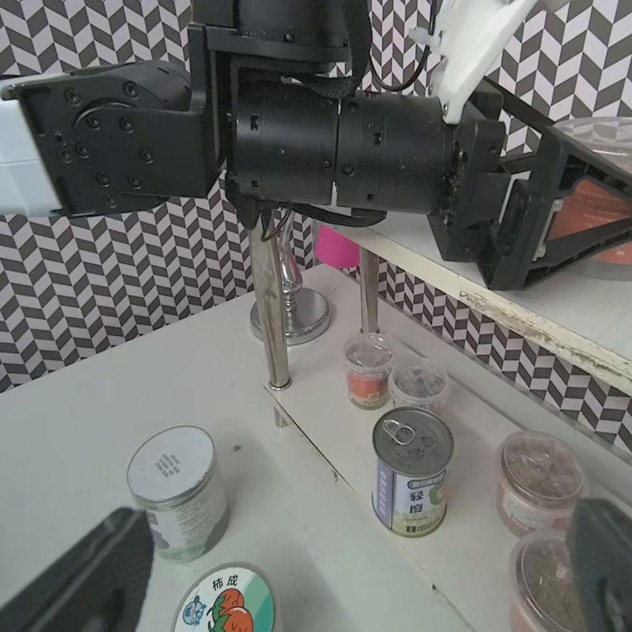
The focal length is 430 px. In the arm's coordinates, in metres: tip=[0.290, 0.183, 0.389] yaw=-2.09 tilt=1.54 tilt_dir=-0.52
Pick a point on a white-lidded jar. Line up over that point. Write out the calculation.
White-lidded jar: at (542, 482)
Going straight down, the gripper lands: below the image
Gap right in the image: about 0.180 m
Gap up in the image: about 0.197 m
Image right, in the arm's axes = (cos(yaw), sin(yaw)) = (cos(-2.09), sin(-2.09)) = (-0.496, -0.868)
Image up, in the arm's axes = (-sin(yaw), cos(yaw)) = (0.868, -0.496)
Move = gap right * image right + gap up * image up = 0.180 * (-0.496, -0.868) + 0.197 * (0.868, -0.496) = (0.082, -0.254) m
Goal = tip + move = (0.290, 0.183) + (0.082, -0.254) = (0.372, -0.071) m
Distance to move = sqrt(0.082^2 + (-0.254)^2) = 0.267 m
Lined up before the move (within 0.02 m)? 0.267 >= 0.02, so no
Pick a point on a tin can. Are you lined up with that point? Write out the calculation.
Tin can: at (411, 438)
Going straight down, the gripper lands: below the image
Gap right in the image: about 0.069 m
Gap up in the image: about 0.228 m
Image right, in the arm's axes = (cos(yaw), sin(yaw)) = (cos(-2.09), sin(-2.09)) = (-0.496, -0.868)
Image up, in the arm's axes = (-sin(yaw), cos(yaw)) = (0.868, -0.496)
Move = gap right * image right + gap up * image up = 0.069 * (-0.496, -0.868) + 0.228 * (0.868, -0.496) = (0.164, -0.173) m
Goal = tip + move = (0.290, 0.183) + (0.164, -0.173) = (0.454, 0.010) m
Distance to move = sqrt(0.164^2 + (-0.173)^2) = 0.238 m
Lined up (within 0.02 m)? 0.238 >= 0.02, so no
